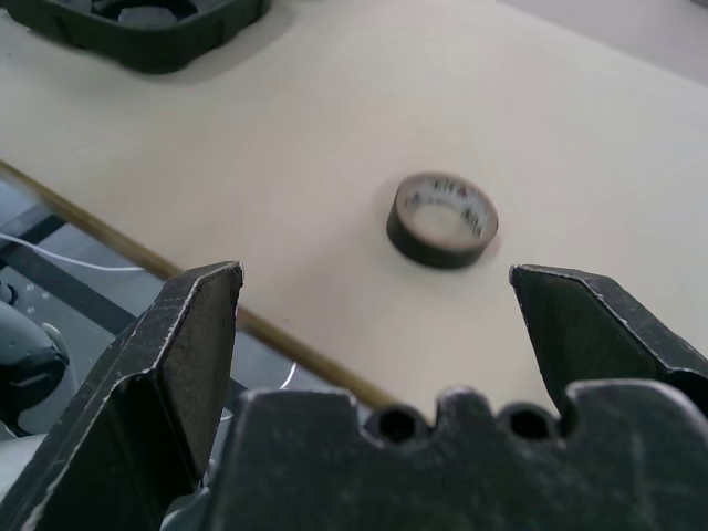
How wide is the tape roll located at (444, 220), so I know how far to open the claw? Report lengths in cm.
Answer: 5.1 cm
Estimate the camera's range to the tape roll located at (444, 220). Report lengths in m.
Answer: 0.217 m
